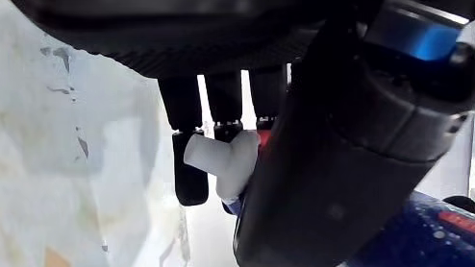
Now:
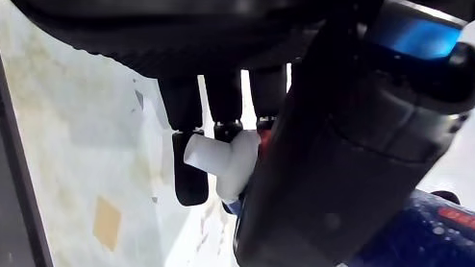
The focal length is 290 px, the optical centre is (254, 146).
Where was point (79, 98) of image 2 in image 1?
[20, 147]
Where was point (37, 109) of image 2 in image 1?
out of view
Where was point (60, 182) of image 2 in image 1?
[4, 233]
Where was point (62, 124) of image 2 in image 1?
[4, 173]
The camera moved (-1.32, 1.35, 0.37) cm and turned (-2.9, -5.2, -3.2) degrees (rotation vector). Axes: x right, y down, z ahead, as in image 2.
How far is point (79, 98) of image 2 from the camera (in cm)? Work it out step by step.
In image 1: (20, 147)
Lens distortion: small
With the camera's turn undone = (20, 147) rotated by (2.9, 5.2, 3.2) degrees = (61, 121)
Disparity in y = 121 − 98 = 23 px
Pixels from centre = 121 − 146 = -25 px
Depth = (focal length × move down − pixels from centre × move ahead) / disparity = (290 × 1.35 − (-25) × 0.37) / 23 = (391.5 − (-9.25)) / 23 = 400.75 / 23 = 17.4 cm
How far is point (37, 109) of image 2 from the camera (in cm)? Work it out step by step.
In image 1: out of view, so can't triangulate
Depth ≈ 19.8 cm
